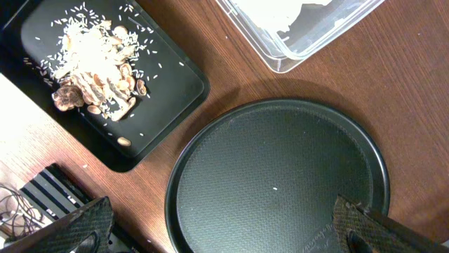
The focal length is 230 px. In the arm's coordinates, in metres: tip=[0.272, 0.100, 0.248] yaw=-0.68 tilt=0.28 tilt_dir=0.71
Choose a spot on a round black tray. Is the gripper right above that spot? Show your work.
Round black tray: at (273, 175)
Where the gripper would land: (216, 119)
Error right in the image ≈ 0.094 m
Error up in the image ≈ -0.094 m
Image right, in the arm's axes = (cos(yaw), sin(yaw)) = (cos(-0.68), sin(-0.68)) = (0.778, -0.629)
Image up, in the arm's axes = (-sin(yaw), cos(yaw)) = (0.629, 0.778)
Move = error right × image right + error up × image up = 0.094 × (0.778, -0.629) + (-0.094) × (0.629, 0.778) = (0.014, -0.132) m
Target = tip + move = (0.272, 0.100) + (0.014, -0.132) = (0.286, -0.032) m
Length of the move = √(0.014² + (-0.132)²) = 0.133 m
Lined up (within 0.02 m)? 0.133 ≥ 0.02, so no
